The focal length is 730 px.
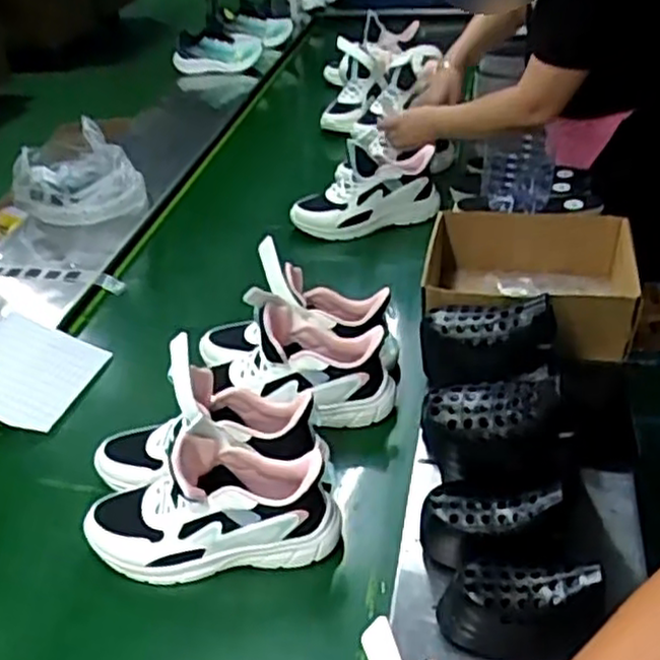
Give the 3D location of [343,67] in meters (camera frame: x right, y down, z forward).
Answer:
(0.031, -0.609, 1.764)

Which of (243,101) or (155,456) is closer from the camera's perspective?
(155,456)

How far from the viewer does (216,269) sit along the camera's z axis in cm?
129.1

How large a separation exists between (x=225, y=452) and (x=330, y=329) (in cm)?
26.0

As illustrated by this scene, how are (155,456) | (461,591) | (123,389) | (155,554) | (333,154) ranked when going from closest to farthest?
(461,591), (155,554), (155,456), (123,389), (333,154)

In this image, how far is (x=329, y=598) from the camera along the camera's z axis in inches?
29.03

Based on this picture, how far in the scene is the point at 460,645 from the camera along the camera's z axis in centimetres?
63.7

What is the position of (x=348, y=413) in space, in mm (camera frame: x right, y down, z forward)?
(23, 105, 904)

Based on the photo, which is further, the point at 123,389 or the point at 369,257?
the point at 369,257

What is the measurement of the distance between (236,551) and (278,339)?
268 millimetres

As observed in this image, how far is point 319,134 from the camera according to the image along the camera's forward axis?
5.562 feet

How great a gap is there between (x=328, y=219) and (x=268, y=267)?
1.298 ft

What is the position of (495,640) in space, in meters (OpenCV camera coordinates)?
(0.142, 0.267, 0.609)

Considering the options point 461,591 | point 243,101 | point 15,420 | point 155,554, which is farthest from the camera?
point 243,101

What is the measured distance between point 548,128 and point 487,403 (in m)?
0.705

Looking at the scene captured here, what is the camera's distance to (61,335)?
1075 mm

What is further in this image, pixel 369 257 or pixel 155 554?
pixel 369 257

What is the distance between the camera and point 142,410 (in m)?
0.985

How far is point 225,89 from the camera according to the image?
2.185m

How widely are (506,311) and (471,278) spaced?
0.936 ft

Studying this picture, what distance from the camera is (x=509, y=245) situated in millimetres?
1105

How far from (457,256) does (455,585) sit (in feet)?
1.986

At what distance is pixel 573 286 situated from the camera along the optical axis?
3.521 feet
